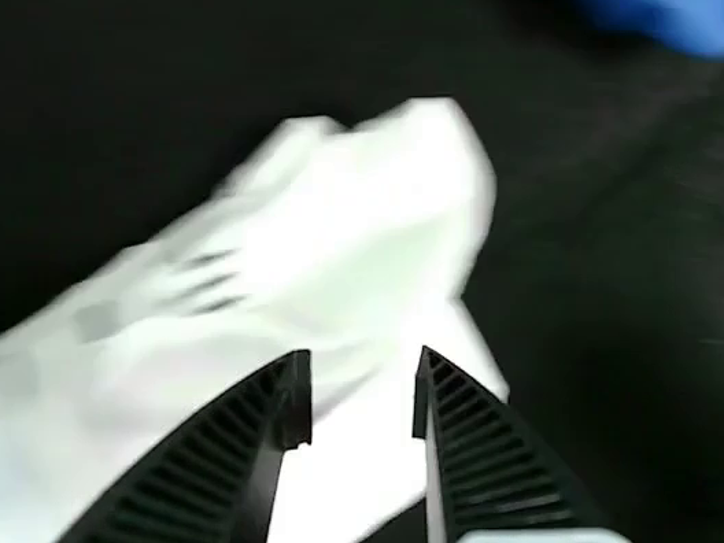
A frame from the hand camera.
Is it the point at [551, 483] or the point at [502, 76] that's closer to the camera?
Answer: I'd say the point at [551, 483].
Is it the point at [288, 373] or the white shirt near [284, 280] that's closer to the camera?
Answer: I'd say the point at [288, 373].
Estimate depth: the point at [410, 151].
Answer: That's 18.9 centimetres.
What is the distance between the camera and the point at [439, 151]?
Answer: I'd say 18.8 centimetres.
